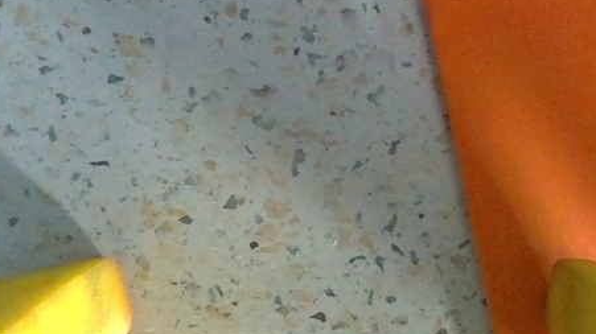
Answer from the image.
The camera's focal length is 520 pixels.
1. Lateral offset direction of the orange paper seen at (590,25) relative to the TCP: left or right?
right
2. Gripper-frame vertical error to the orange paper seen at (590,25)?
up by 4.3 cm
